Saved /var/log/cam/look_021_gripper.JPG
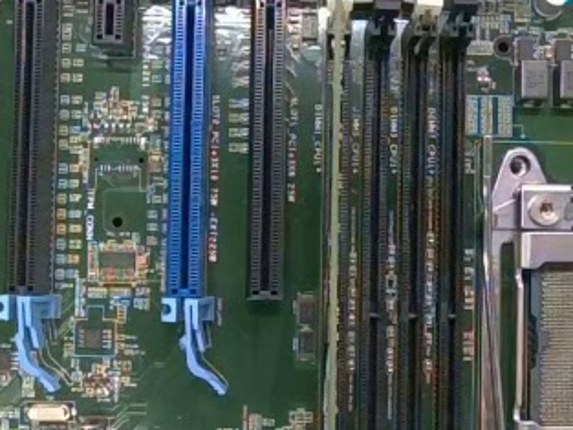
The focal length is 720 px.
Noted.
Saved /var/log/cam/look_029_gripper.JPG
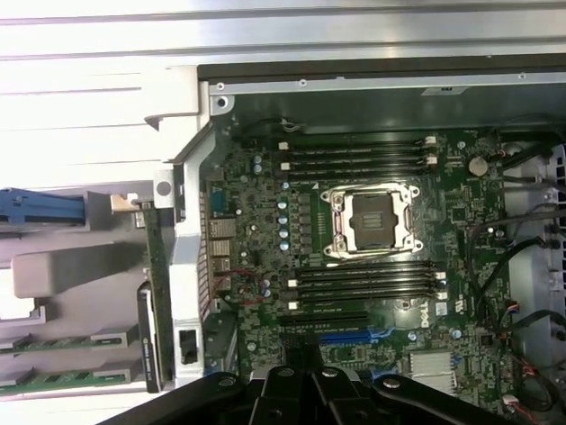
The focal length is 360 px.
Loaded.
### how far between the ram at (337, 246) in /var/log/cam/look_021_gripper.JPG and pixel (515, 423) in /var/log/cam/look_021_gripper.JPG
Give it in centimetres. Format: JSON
{"answer_cm": 6.6}

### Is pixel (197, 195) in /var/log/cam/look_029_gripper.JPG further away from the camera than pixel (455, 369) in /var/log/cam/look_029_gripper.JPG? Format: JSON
{"answer": false}

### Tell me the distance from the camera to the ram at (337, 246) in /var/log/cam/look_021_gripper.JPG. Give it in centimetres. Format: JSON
{"answer_cm": 18.9}

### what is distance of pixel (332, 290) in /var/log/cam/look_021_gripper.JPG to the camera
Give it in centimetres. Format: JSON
{"answer_cm": 18.4}

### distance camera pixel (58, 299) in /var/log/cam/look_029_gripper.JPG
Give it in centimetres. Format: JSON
{"answer_cm": 36.3}

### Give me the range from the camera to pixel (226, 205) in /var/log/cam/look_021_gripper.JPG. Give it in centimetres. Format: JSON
{"answer_cm": 19.4}

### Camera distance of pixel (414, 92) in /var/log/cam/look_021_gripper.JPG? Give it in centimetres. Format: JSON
{"answer_cm": 19.3}

